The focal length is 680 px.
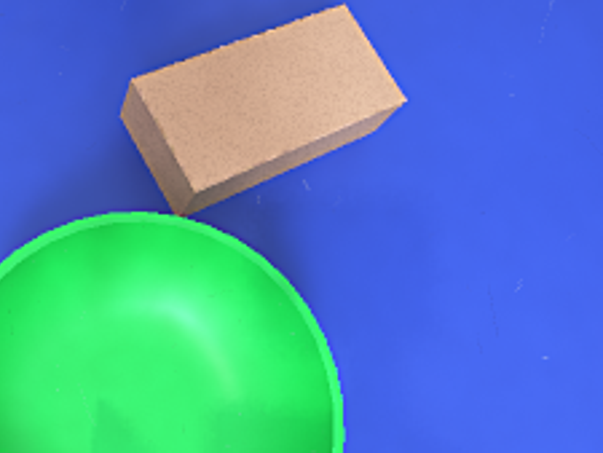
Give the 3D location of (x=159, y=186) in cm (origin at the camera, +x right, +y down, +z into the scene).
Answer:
(-4.9, -1.4, 23.3)

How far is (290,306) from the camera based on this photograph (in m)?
0.20

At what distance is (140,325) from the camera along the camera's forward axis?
0.21 m

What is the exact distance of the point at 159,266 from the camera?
0.680 ft

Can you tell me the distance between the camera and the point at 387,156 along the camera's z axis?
277 mm

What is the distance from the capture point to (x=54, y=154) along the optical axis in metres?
0.22

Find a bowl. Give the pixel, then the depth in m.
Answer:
(140, 424), 0.200 m

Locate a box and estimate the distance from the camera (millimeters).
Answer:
(258, 108), 230 millimeters

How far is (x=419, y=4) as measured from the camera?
313 millimetres

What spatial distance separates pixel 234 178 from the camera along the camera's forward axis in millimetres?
222

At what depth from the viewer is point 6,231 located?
0.21 meters
